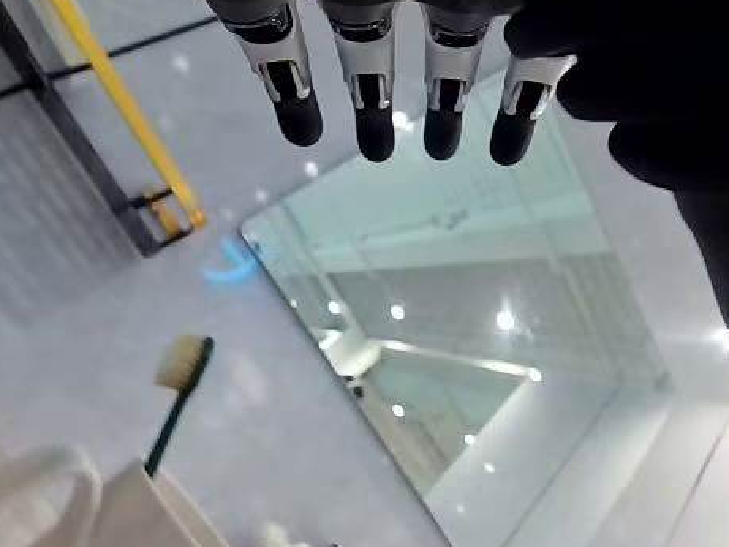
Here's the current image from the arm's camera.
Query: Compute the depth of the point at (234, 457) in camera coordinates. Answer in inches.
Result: Depth: 27.4 inches.
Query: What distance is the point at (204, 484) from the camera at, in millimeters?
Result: It's about 666 millimeters away.
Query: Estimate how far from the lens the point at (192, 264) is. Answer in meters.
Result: 0.687 meters, roughly.
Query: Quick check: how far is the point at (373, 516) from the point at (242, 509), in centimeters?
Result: The distance is about 24.7 centimeters.
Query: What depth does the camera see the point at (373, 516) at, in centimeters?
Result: It's roughly 83.1 centimeters from the lens.
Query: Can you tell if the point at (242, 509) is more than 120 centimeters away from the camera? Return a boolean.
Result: false
